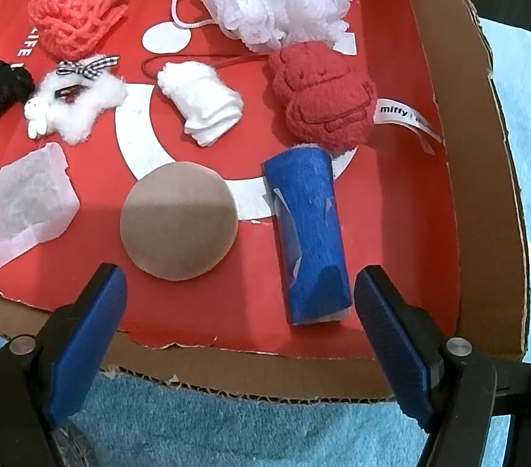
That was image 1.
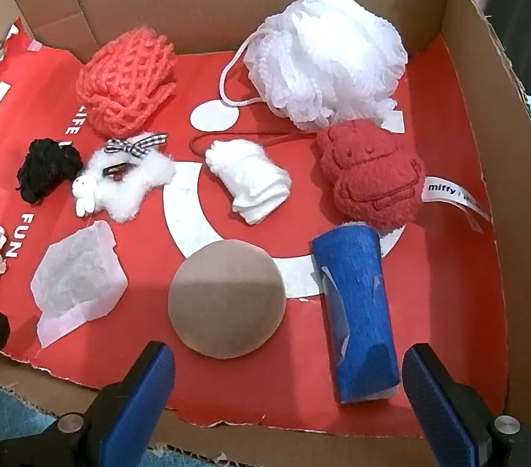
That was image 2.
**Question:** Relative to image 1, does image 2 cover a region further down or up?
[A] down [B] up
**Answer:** [B]

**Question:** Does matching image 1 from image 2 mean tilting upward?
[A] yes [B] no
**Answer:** [B]

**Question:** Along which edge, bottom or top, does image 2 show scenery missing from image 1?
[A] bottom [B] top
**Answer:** [B]

